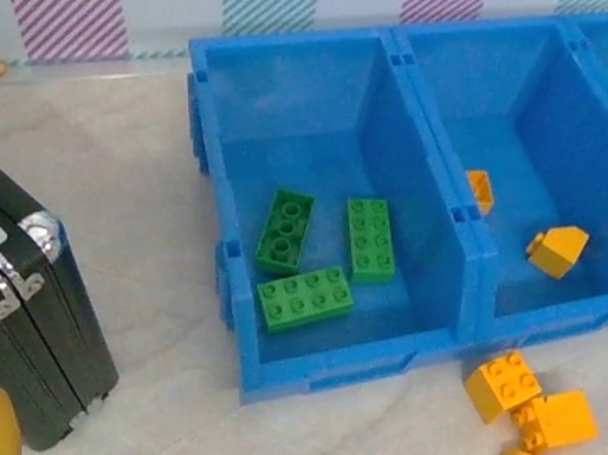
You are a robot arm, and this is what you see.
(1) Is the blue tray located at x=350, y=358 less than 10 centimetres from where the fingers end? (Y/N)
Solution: N
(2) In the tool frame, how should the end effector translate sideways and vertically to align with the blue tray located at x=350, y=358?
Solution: 0.6 centimetres to the right / 21.2 centimetres down
